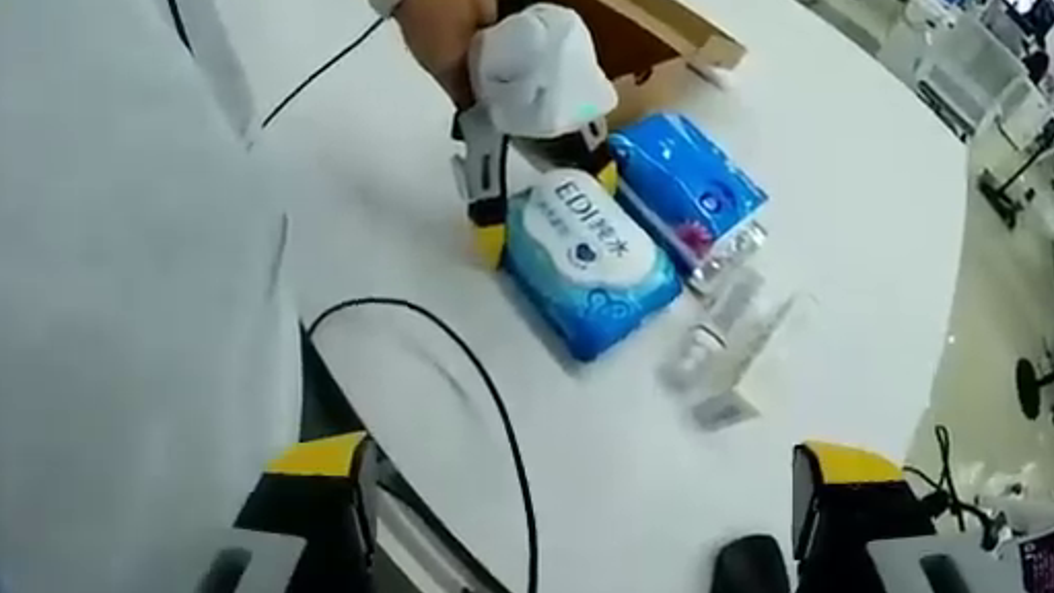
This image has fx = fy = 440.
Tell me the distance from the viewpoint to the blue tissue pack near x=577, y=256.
The camera is separated from the blue tissue pack near x=577, y=256 by 30.3cm.
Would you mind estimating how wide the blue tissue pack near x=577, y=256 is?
For the blue tissue pack near x=577, y=256, the width is 13.2cm.
